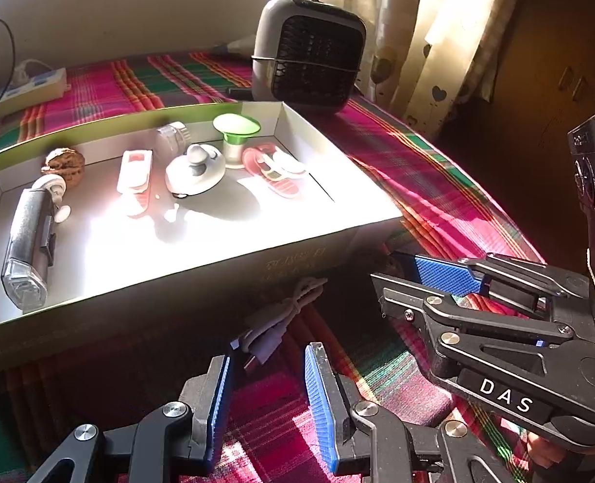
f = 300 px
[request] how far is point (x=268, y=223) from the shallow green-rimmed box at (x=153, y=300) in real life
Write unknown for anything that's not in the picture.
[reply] about 9.3cm
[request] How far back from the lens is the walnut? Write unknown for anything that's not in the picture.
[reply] about 14.4cm
